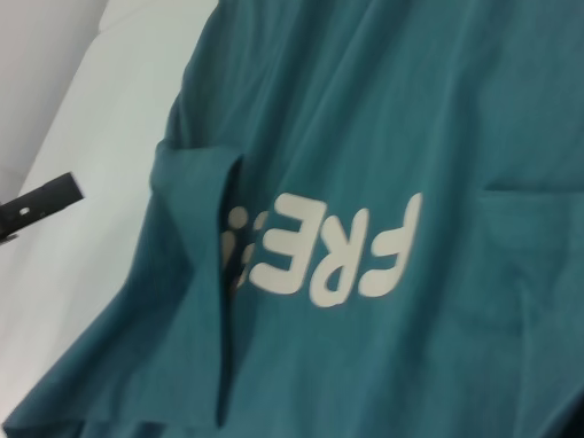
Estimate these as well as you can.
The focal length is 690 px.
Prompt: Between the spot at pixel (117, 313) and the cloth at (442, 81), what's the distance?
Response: 23.5 cm

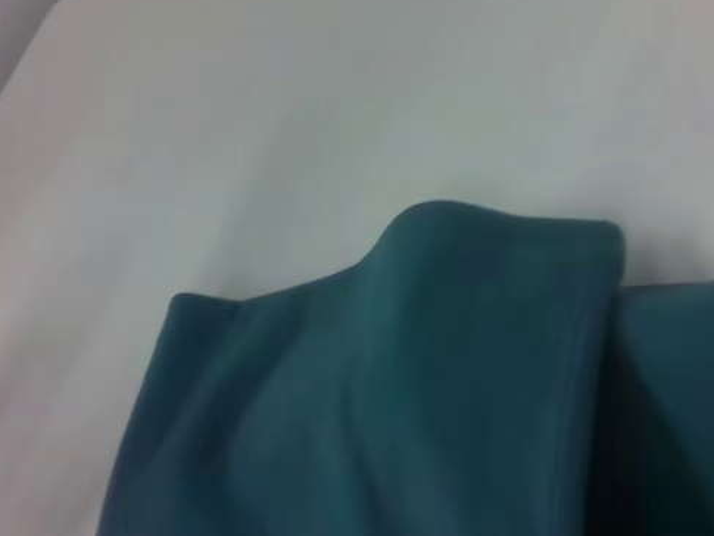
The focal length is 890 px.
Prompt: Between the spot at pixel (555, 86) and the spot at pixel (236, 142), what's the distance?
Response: 20.5 cm

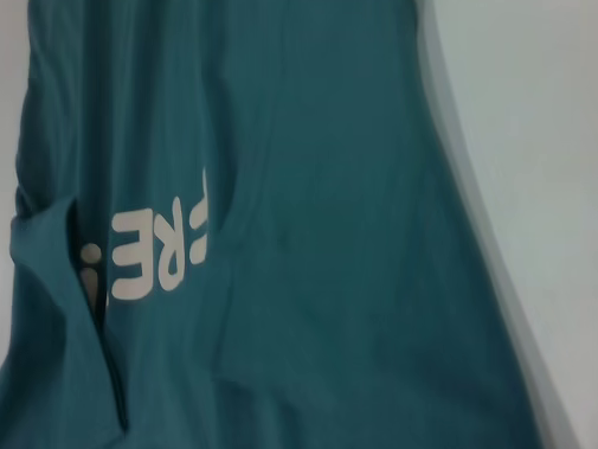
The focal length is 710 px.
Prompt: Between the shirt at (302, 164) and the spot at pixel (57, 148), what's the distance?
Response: 34.3 cm

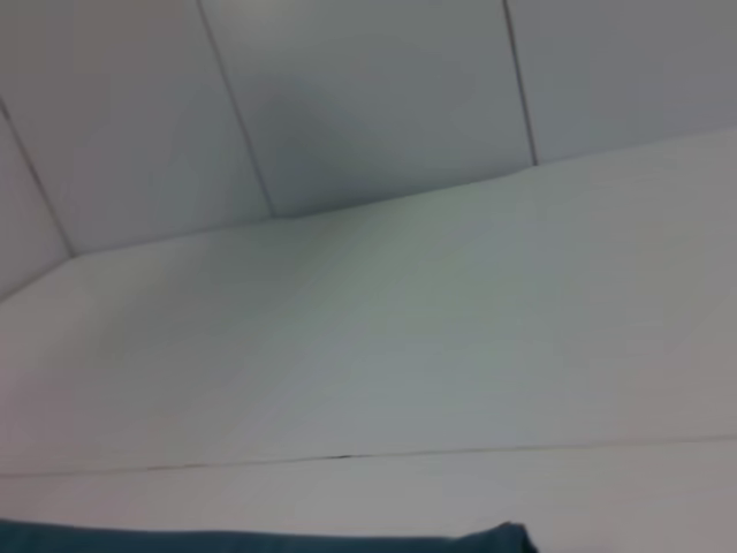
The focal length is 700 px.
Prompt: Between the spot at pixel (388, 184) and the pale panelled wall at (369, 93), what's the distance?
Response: 13.2 cm

